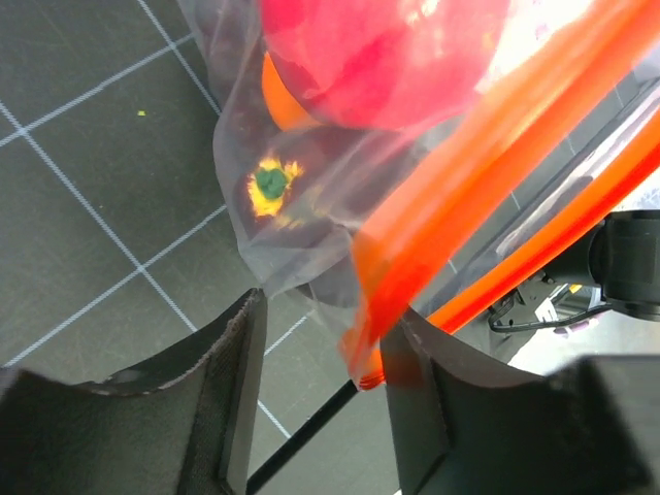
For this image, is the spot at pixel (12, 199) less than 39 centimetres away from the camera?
Yes.

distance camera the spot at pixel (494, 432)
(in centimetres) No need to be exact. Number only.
5

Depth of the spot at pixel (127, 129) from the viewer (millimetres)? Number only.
267

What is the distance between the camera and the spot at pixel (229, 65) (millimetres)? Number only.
283

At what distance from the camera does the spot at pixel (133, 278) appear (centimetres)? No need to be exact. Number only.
27

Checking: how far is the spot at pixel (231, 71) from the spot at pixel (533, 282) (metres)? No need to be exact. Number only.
0.35

